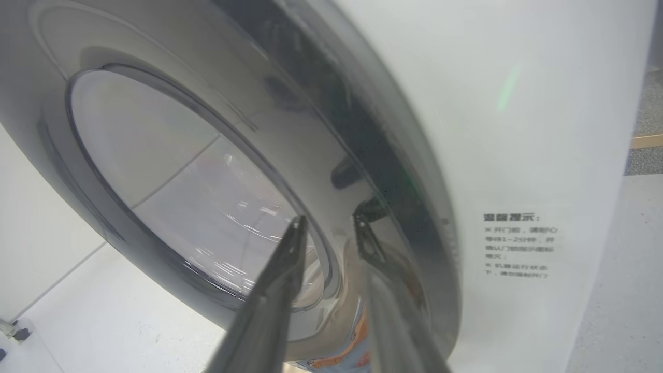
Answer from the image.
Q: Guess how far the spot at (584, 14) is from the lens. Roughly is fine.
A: Around 7cm.
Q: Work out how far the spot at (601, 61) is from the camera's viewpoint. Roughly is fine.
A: Around 8cm.
